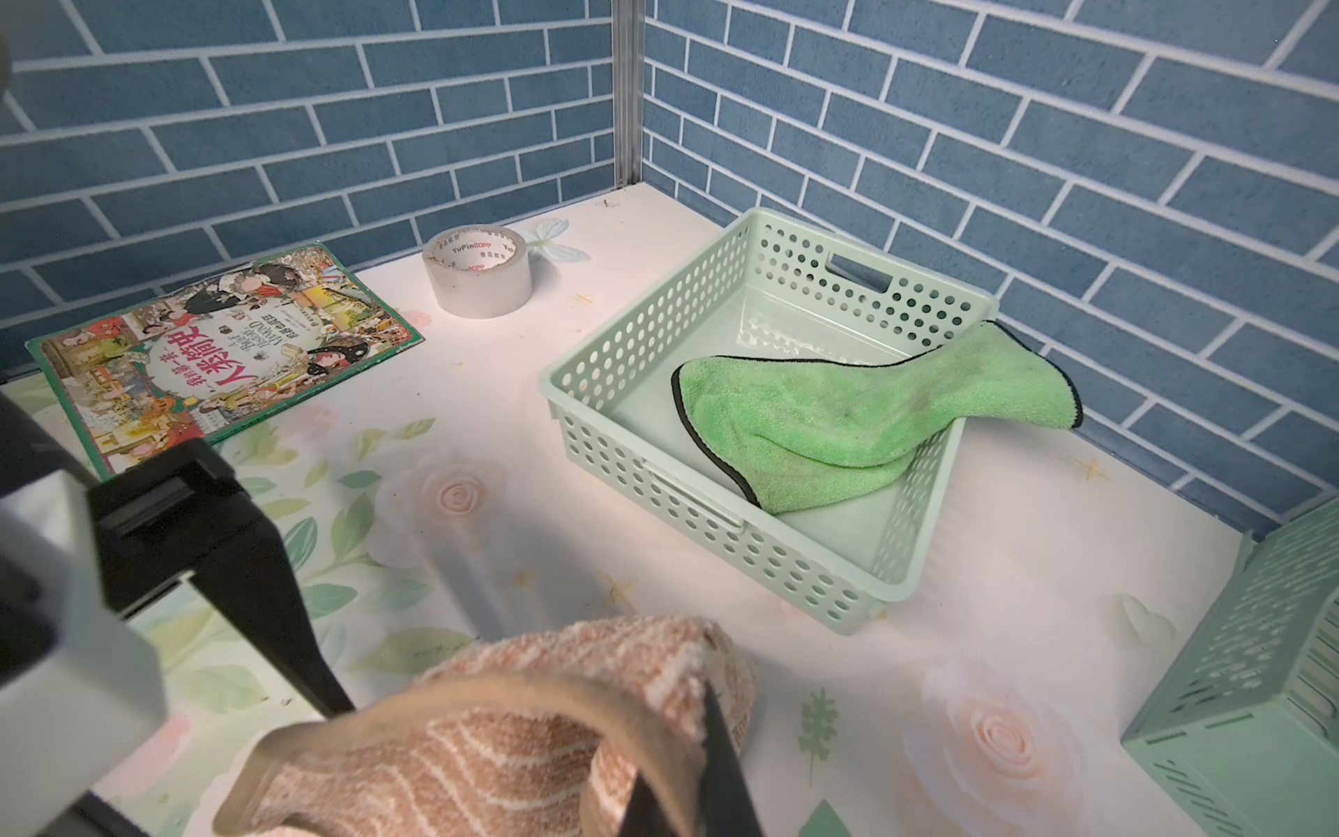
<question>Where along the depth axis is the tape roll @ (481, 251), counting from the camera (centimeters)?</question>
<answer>It's roughly 50.5 centimeters from the lens.</answer>
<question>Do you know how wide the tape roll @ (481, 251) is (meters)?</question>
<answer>My estimate is 0.093 meters.</answer>
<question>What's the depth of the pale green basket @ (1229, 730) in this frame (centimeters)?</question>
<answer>The depth is 22.9 centimeters.</answer>
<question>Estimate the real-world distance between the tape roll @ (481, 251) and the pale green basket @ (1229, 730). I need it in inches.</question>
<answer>I get 25.1 inches.</answer>
